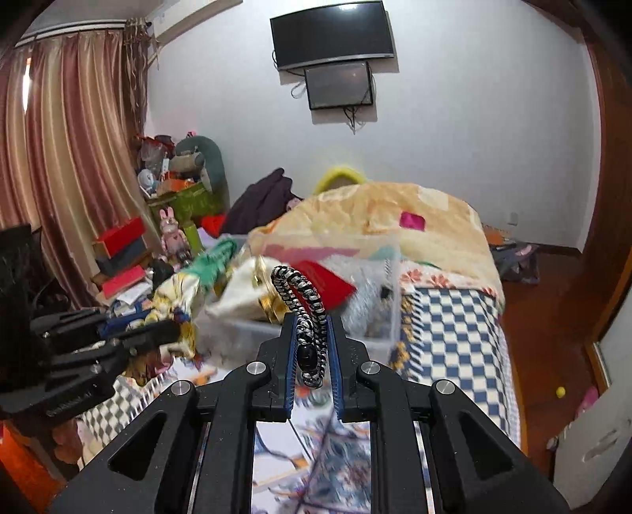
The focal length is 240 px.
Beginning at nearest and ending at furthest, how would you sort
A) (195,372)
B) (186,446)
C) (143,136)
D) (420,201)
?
(186,446) → (195,372) → (420,201) → (143,136)

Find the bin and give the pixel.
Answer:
[379,340]

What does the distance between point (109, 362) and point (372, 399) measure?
0.436 feet

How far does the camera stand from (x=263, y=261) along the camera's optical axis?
0.874ft

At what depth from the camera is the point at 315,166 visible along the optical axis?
1.573 m

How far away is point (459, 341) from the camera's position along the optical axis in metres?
0.222

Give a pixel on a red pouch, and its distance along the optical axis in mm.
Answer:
(328, 281), 240 mm

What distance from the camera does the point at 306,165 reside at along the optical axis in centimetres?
159.0

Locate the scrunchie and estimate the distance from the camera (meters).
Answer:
(178, 293), 0.158 meters

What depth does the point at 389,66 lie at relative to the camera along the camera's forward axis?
105.6cm

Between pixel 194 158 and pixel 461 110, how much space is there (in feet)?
6.114

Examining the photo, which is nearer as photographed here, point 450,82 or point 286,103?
point 450,82

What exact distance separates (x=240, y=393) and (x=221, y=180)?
6.096 feet

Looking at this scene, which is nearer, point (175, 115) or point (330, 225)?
point (330, 225)

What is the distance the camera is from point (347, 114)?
4.317 feet

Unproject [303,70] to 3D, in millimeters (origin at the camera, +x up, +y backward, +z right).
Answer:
(1226, -1206, -32)

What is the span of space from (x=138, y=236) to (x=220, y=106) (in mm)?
1147

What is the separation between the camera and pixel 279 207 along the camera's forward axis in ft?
3.177

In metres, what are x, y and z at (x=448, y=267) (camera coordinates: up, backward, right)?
(-0.013, -0.523, 0.338)

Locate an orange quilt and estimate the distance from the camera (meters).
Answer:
(395, 214), 0.742 meters

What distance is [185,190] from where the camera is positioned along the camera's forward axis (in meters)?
1.479
